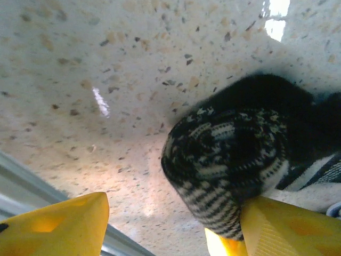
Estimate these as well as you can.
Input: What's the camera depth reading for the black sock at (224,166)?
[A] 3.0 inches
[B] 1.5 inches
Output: [A]
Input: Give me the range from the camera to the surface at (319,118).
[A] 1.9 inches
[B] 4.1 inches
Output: [B]
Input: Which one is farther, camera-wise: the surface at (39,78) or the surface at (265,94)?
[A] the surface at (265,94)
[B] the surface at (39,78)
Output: [A]
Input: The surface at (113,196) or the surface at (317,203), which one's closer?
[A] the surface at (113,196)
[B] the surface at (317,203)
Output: [A]
